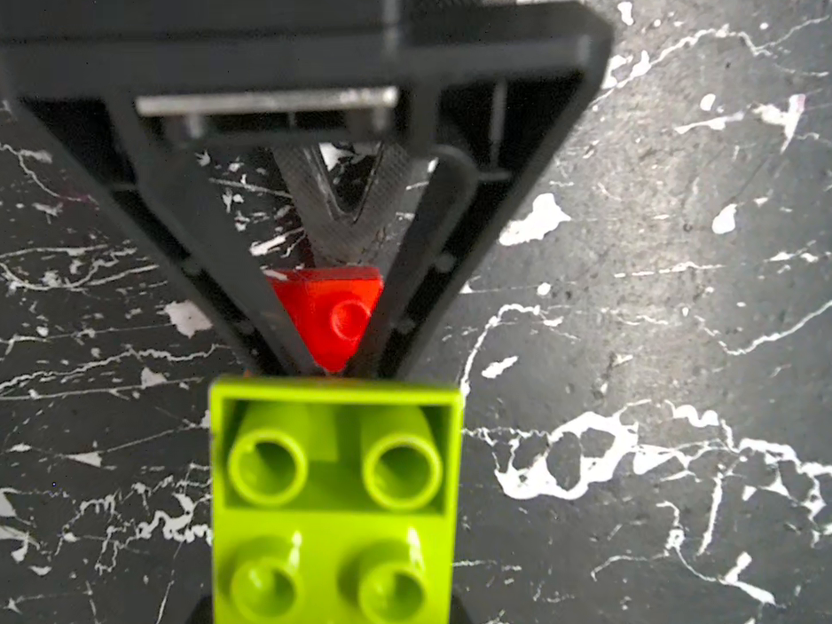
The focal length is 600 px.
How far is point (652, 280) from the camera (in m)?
0.17
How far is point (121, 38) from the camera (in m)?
0.06
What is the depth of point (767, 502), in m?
0.18
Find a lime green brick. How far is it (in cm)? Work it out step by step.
Location: (330, 455)
Opposite edges: (212, 556), (451, 561)
Apparent size = sqrt((451 - 212)^2 + (561 - 556)^2) = 239 px
Actual size ≈ 3.3 cm
Distance = focal length * actual size / apparent size = 600 * 3.3 / 239 = 8.3 cm
